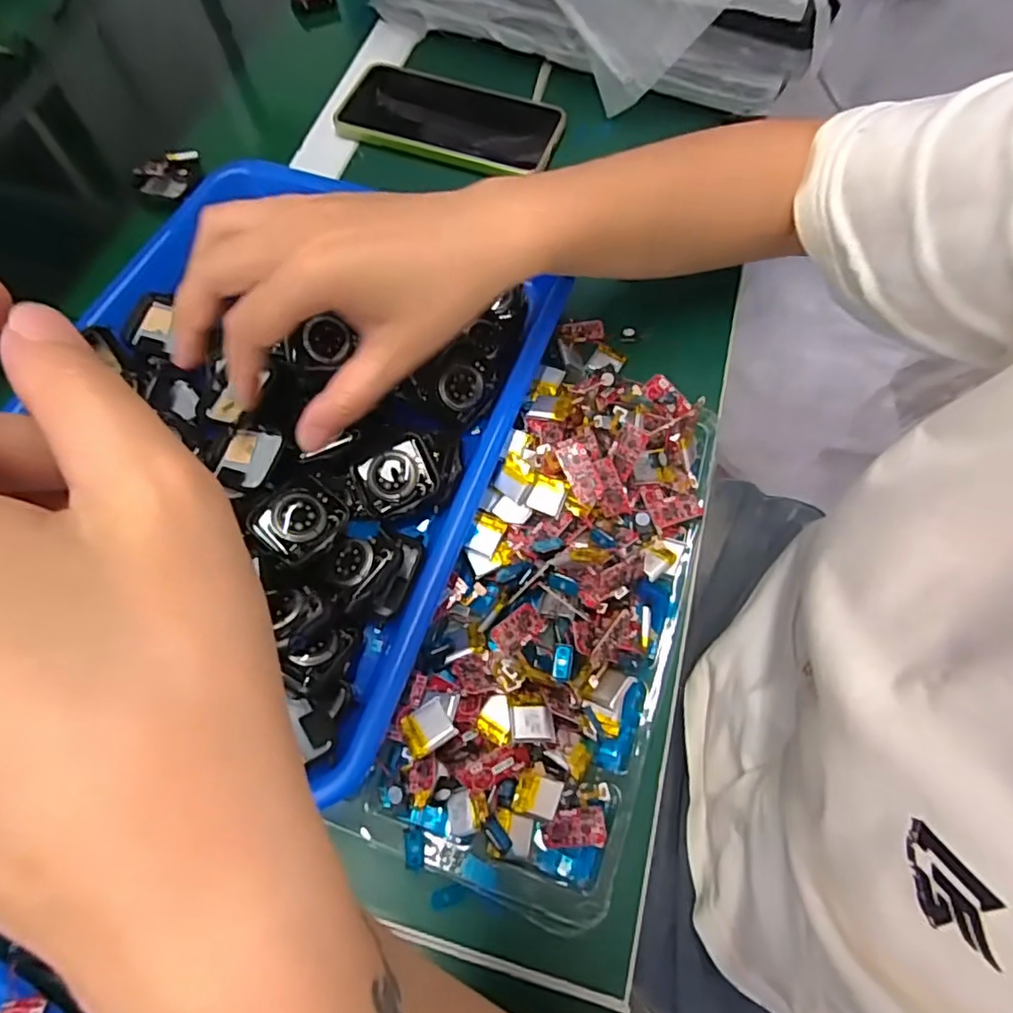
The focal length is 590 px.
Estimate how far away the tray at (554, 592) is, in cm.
29.0
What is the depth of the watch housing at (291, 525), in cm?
28.0
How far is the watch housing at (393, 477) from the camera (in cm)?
29.0
